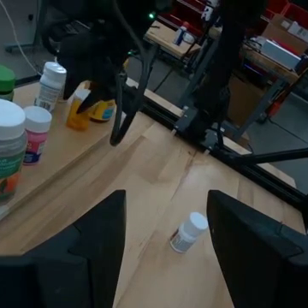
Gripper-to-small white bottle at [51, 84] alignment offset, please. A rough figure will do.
Left 15 centimetres, up 2 centimetres

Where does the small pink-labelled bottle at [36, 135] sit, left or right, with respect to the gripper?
Left

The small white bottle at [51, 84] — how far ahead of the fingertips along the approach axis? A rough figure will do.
33 centimetres

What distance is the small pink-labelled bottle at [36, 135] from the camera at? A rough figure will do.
37 centimetres

